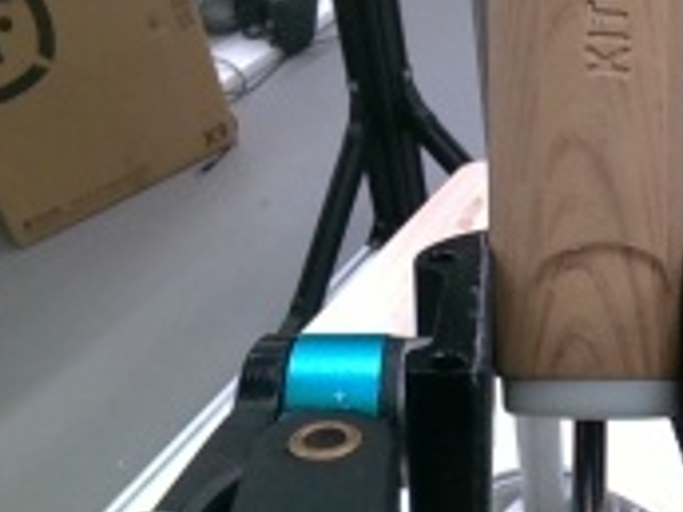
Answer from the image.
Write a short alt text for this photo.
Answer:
A close-up of a black gripper with a bright blue joint beside a wood-grained object, with a grey floor behind.
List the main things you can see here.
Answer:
Cardboard box, black stand, wooden object, black gripper parts with a blue cylinder, white surface, grey floor
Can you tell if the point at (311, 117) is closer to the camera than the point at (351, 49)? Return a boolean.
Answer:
false
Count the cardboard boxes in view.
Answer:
One box
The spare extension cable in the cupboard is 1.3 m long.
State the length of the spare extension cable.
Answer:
The spare extension cable is 1.3 m long.
